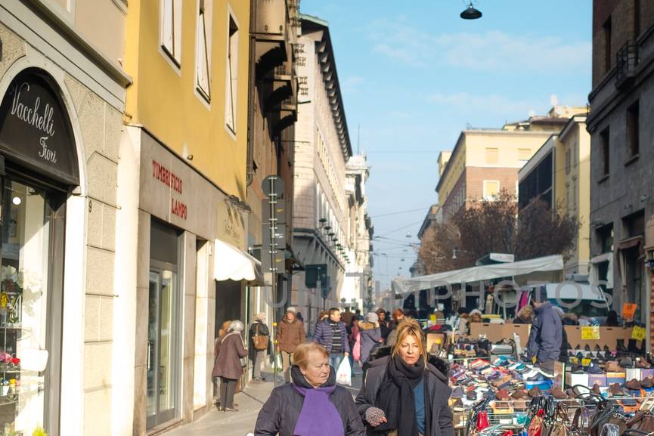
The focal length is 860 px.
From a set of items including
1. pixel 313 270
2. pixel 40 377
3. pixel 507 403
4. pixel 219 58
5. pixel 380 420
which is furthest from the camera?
pixel 313 270

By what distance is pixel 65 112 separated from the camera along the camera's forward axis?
956cm

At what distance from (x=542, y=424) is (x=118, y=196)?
263 inches

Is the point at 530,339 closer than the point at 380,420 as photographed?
No

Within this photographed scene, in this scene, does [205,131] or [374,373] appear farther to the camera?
[205,131]

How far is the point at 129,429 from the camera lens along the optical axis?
11064 millimetres

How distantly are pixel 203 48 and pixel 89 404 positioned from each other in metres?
7.63

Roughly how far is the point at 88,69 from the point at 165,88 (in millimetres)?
2783

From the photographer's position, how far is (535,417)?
6554mm

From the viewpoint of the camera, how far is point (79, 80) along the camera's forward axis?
32.1 feet

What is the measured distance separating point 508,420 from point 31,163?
502cm

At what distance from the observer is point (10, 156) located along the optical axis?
26.7 ft

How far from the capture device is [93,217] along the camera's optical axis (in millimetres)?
10211

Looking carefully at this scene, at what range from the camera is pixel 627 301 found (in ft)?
71.5

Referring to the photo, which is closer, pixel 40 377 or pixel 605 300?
pixel 40 377

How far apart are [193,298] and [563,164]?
35984mm

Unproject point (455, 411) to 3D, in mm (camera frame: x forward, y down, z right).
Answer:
(8642, 1987, 1313)

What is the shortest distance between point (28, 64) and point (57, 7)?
0.91 m

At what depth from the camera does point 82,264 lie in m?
9.87

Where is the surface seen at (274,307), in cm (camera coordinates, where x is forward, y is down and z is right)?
(2645, 273, -158)

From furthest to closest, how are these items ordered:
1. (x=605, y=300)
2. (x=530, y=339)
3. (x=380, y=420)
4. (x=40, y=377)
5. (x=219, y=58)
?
(x=605, y=300) → (x=219, y=58) → (x=530, y=339) → (x=40, y=377) → (x=380, y=420)

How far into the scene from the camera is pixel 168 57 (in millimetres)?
13078

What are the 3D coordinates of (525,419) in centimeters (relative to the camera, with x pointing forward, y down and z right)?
(710, 172, 168)
